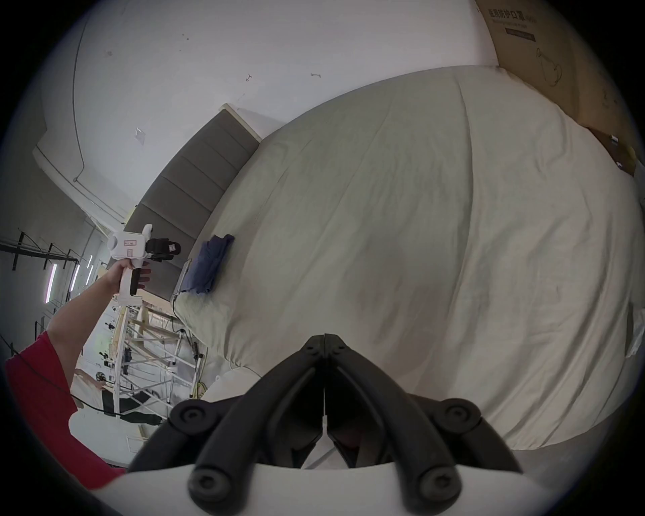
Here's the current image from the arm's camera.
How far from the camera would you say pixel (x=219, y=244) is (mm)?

488 mm

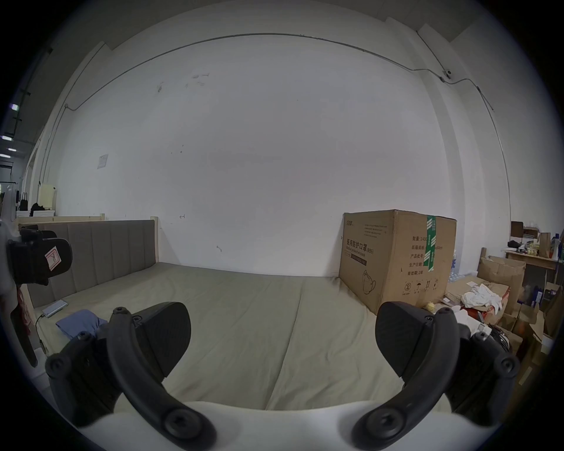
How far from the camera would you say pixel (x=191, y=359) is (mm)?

323 mm

